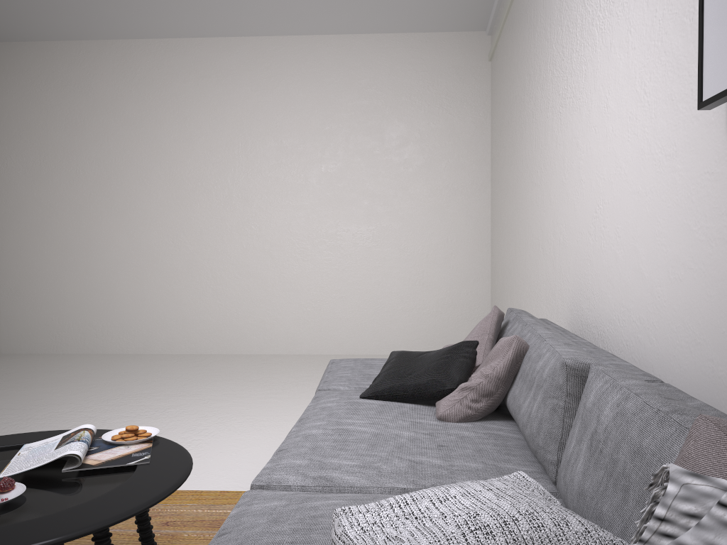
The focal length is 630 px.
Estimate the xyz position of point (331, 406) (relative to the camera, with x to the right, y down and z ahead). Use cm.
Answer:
(-21, 49, 233)

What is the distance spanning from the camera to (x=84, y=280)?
21.3 ft

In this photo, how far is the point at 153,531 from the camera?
7.59 ft

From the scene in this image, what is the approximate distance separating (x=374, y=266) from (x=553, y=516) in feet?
17.8

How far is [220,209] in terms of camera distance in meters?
6.40

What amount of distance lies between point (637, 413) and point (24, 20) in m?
6.60

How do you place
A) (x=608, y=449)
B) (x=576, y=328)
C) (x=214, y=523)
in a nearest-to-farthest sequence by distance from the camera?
(x=608, y=449)
(x=214, y=523)
(x=576, y=328)

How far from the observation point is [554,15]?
3.29 metres

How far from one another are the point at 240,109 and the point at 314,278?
1866 millimetres

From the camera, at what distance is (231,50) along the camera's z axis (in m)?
6.34

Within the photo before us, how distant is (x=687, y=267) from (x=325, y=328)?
497 centimetres

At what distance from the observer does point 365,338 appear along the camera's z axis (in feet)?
20.9

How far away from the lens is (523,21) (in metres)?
4.26

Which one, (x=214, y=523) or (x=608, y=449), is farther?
(x=214, y=523)

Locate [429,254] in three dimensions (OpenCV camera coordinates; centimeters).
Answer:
(41, -19, 631)

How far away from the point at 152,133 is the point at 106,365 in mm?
2360

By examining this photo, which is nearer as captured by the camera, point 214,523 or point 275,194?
point 214,523

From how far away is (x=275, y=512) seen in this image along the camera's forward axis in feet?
4.64

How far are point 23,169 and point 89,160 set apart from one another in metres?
0.71

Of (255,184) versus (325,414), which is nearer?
(325,414)

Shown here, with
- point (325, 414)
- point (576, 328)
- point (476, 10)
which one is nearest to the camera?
point (325, 414)

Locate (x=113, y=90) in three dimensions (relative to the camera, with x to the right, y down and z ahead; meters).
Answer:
(-2.81, -1.86, 6.41)

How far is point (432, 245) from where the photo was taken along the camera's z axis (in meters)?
6.30
